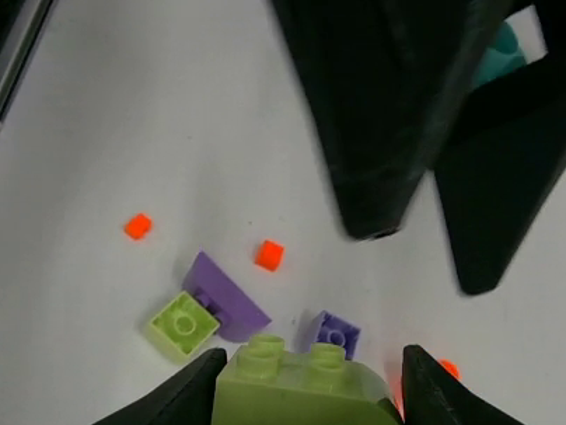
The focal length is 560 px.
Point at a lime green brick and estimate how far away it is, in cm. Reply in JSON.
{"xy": [306, 422], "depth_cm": 12.4}
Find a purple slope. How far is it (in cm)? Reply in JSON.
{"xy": [226, 296], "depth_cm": 34.8}
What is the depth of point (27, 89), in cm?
37.6
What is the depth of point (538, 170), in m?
0.19
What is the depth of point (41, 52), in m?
0.39
